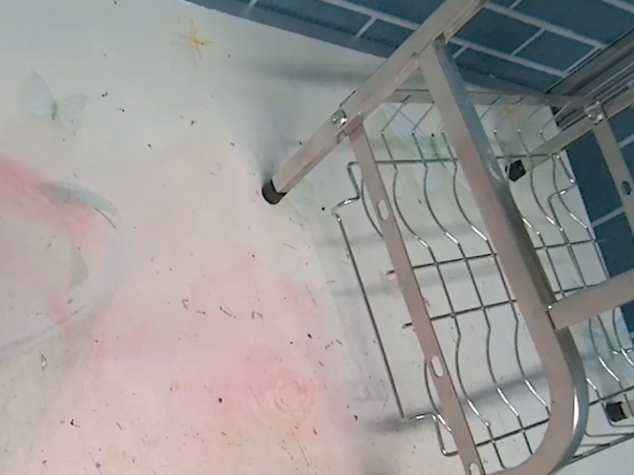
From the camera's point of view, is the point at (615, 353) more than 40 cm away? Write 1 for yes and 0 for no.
1

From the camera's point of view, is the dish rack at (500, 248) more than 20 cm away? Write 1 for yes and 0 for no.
1

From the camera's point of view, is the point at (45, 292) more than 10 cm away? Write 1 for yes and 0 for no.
1

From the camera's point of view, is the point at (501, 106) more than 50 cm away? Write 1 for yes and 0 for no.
1

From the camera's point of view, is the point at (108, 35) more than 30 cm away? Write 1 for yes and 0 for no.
1

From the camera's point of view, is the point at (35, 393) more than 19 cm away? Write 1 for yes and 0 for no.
1

